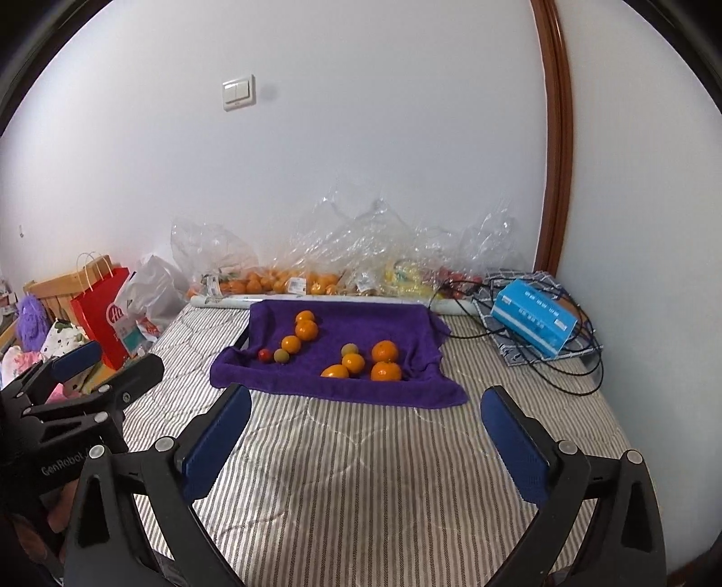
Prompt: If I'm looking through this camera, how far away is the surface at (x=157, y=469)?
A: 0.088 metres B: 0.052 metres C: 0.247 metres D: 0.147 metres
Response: B

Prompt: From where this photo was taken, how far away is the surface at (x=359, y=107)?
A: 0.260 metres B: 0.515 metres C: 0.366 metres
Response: B

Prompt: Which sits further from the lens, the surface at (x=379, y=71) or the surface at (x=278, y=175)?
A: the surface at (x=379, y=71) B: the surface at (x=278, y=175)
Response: B

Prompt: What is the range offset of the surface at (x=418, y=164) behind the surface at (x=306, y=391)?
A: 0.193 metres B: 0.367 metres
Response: A

